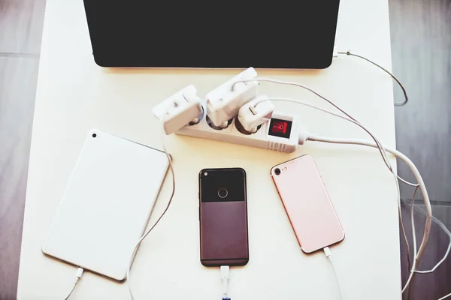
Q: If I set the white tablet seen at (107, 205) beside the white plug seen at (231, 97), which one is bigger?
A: The white tablet is physically larger.
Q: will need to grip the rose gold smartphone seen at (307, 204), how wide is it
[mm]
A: roughly 66 millimeters
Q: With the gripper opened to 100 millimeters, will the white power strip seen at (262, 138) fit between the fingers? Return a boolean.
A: true
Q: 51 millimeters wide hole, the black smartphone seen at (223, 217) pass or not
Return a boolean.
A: false
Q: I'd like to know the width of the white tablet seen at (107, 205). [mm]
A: Somewhere near 127 millimeters.
